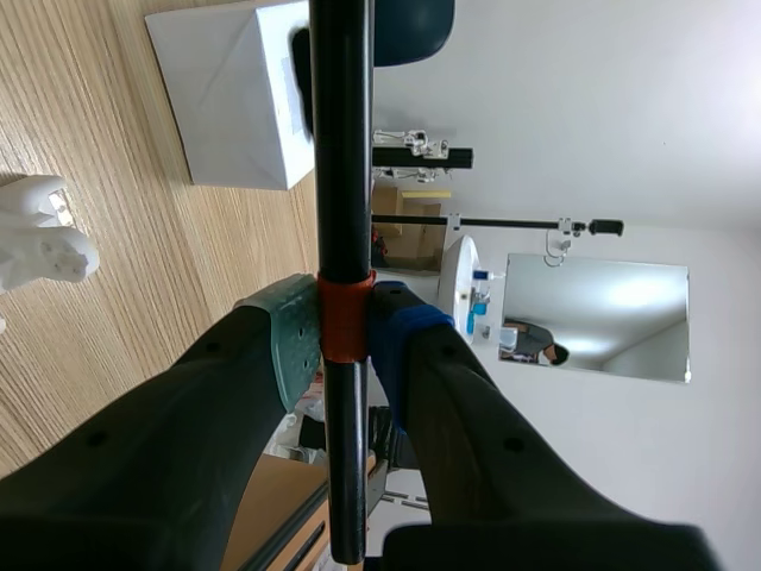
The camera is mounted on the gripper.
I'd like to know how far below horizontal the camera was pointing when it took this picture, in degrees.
16

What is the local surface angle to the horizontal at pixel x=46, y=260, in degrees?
66

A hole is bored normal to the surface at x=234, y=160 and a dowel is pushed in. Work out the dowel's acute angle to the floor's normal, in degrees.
89

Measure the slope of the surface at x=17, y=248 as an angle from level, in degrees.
61

